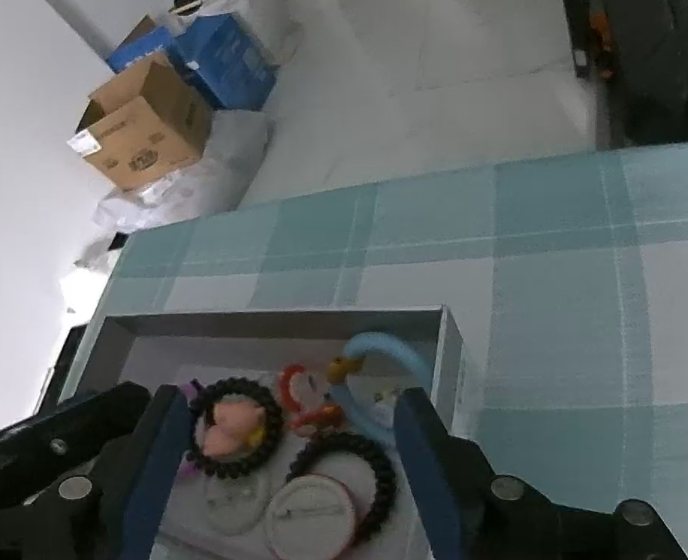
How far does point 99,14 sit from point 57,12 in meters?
0.176

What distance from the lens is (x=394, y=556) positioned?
0.160m

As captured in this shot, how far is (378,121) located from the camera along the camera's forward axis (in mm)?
1002

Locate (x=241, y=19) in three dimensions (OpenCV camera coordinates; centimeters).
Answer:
(-28.1, -75.9, 117.5)

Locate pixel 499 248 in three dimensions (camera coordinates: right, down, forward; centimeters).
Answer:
(7.8, -1.5, 22.1)

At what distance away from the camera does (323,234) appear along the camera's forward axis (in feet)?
0.915

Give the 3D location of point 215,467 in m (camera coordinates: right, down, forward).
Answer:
(-0.059, 0.089, 0.201)

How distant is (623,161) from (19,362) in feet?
3.727

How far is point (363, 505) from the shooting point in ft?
0.585

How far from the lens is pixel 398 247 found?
0.249m

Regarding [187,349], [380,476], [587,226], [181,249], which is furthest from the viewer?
[181,249]

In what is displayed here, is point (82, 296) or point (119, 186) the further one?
point (119, 186)

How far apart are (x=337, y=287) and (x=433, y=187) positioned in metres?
0.080

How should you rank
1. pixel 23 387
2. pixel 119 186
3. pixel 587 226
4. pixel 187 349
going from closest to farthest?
1. pixel 587 226
2. pixel 187 349
3. pixel 23 387
4. pixel 119 186

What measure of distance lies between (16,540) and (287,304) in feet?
0.687

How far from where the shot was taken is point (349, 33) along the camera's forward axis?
129.6 cm

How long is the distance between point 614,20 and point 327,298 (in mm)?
269

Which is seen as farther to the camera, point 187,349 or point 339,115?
point 339,115

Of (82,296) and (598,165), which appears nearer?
(598,165)

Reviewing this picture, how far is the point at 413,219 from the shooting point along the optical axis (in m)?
0.255

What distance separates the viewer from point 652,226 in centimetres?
18.6

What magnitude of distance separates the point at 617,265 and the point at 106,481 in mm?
209

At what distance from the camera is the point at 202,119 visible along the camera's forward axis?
1.018m
